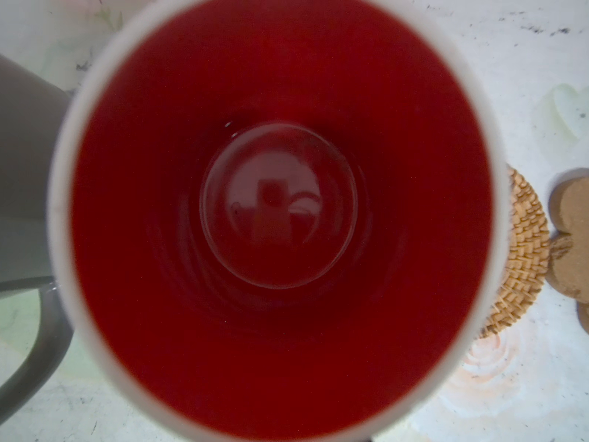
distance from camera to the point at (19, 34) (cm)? 14.4 centimetres
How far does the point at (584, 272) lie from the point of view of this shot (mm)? 155 millimetres
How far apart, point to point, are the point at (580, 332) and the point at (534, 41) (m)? 0.176 metres
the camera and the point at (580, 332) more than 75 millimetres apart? yes
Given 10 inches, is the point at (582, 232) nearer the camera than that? yes
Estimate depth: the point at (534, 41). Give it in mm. 159 millimetres
